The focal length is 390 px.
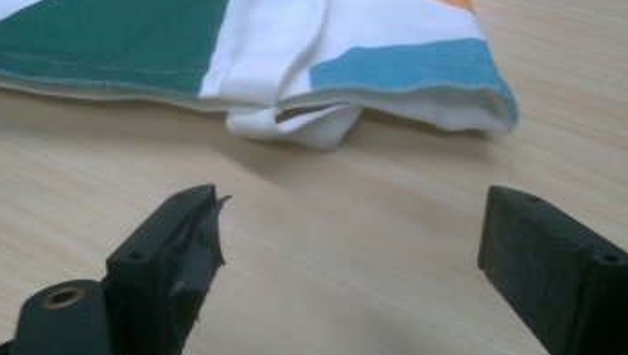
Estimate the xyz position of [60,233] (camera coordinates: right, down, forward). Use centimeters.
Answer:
(-10.2, 2.3, 15.6)

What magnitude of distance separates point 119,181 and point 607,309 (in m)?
0.172

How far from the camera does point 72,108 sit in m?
0.195

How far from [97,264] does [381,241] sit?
111 millimetres

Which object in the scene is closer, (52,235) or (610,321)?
(610,321)

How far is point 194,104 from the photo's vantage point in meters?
0.193

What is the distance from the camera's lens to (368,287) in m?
0.148

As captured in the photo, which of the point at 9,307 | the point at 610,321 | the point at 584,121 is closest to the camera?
the point at 610,321

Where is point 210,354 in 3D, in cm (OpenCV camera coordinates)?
(-3.5, 6.1, 13.3)

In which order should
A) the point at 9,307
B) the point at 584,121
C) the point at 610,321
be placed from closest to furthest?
the point at 610,321 → the point at 9,307 → the point at 584,121

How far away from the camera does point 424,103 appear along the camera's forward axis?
182mm

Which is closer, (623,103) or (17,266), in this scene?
(17,266)

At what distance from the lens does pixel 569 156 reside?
188 mm

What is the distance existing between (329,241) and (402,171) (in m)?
0.049

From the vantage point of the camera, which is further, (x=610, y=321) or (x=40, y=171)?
(x=40, y=171)

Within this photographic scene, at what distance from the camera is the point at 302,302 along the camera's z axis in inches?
5.65

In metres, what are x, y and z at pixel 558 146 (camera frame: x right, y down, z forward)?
(0.121, -0.015, 0.192)

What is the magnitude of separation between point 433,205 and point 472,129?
54 mm

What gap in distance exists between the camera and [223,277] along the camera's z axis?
14.8 cm

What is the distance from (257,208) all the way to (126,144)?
72 mm

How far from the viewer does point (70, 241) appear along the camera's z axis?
154 mm

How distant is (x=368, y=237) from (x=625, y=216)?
0.116 meters

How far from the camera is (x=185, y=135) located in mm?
186
